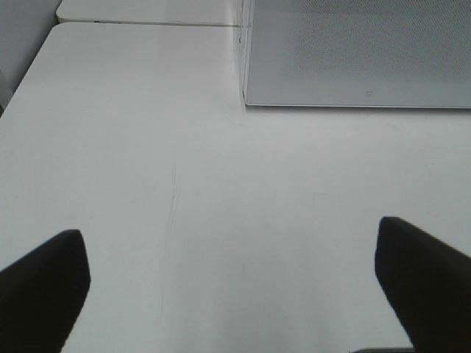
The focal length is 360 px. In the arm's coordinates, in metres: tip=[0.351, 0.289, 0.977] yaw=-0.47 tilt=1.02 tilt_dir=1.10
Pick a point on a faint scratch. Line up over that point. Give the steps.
Faint scratch: at (172, 198)
Going straight down, the gripper lands: below the image
Offset right in the image ≈ -0.070 m
Offset up in the image ≈ 0.190 m
Image right, in the arm's axes = (cos(yaw), sin(yaw)) = (cos(-0.47), sin(-0.47)) = (0.892, -0.453)
Image up, in the arm's axes = (-sin(yaw), cos(yaw)) = (0.453, 0.892)
Move = offset right · image right + offset up · image up = -0.070 · (0.892, -0.453) + 0.190 · (0.453, 0.892) = (0.024, 0.201) m
Target = tip + move = (0.351, 0.289) + (0.024, 0.201) = (0.375, 0.490) m
Distance to move = √(0.024² + 0.201²) = 0.202 m
Lined up to begin with (within 0.02 m)? 0.202 ≥ 0.02, so no
